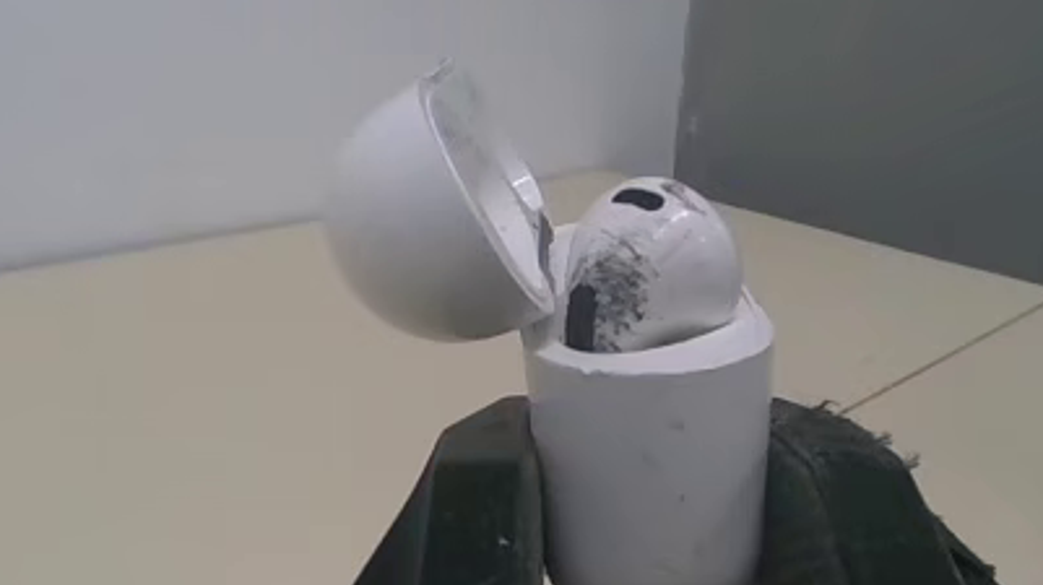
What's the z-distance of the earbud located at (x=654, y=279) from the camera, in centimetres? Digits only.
7.7
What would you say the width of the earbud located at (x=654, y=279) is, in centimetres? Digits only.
1.3
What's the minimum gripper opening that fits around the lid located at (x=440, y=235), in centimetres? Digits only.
1.6
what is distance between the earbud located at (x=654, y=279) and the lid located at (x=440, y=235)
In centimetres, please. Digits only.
1.6
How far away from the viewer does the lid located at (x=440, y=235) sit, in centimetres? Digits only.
7.3
